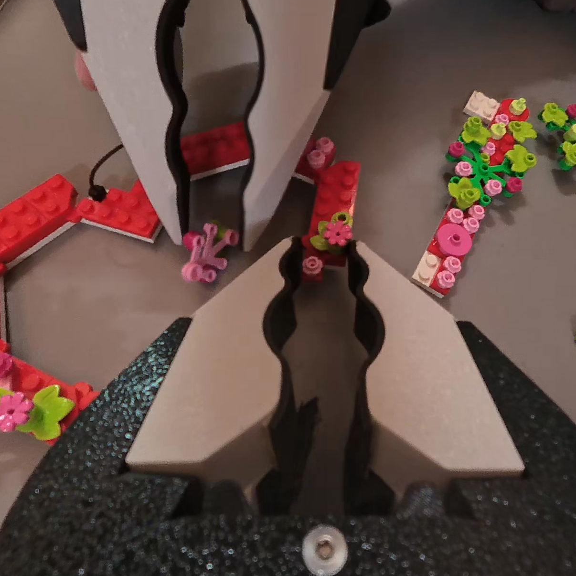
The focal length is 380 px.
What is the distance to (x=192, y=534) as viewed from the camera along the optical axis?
5.3 cm

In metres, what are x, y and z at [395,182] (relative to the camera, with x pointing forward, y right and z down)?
(0.186, 0.054, -0.053)

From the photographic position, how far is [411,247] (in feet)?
0.57

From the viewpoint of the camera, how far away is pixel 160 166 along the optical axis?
5.02 inches

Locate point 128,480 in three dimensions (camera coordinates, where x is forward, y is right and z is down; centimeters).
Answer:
(6.4, -2.5, 3.1)

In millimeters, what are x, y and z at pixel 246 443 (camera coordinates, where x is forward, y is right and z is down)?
(69, -7, 27)

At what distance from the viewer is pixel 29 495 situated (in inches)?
2.49

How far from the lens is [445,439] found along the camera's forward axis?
66 millimetres

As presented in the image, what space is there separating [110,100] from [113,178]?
62 millimetres

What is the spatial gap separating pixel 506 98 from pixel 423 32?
0.07m

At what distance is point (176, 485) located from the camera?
6.3 cm

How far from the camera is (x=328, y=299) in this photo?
0.16 metres

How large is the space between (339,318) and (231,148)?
0.286 ft

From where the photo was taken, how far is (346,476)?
13.5 cm

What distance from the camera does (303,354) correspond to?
0.496ft
